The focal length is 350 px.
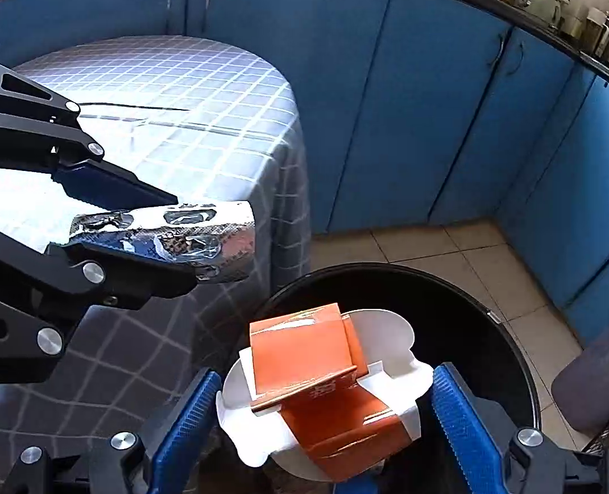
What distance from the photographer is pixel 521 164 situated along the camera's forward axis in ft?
3.393

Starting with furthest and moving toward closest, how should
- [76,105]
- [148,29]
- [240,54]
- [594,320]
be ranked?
[594,320]
[148,29]
[240,54]
[76,105]

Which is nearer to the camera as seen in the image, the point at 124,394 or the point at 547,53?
the point at 124,394

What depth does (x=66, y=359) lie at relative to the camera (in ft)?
0.386

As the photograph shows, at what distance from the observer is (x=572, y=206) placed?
869 millimetres

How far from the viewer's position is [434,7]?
57.3 centimetres

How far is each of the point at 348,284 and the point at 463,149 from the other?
83.5 centimetres

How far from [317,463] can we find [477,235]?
127.4 cm

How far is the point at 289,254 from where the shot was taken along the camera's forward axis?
0.316m

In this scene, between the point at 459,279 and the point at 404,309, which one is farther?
the point at 459,279

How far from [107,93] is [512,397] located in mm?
450

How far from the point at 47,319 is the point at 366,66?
0.732 meters

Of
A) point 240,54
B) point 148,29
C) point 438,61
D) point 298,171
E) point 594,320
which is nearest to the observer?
point 298,171

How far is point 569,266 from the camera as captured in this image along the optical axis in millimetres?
906

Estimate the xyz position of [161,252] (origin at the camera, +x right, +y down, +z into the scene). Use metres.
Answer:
(-0.054, 0.001, 0.123)

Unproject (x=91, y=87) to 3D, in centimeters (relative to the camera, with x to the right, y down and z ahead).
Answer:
(-22.8, -17.5, 29.5)

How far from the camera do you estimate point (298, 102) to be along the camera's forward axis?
682mm

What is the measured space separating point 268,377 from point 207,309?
13.6cm

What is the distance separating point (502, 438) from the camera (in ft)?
0.216

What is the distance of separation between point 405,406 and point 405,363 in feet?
0.055

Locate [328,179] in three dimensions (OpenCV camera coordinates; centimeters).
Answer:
(6.0, -17.0, 86.8)

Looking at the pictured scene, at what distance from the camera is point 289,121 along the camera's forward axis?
26.3 cm

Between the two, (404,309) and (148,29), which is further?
(148,29)
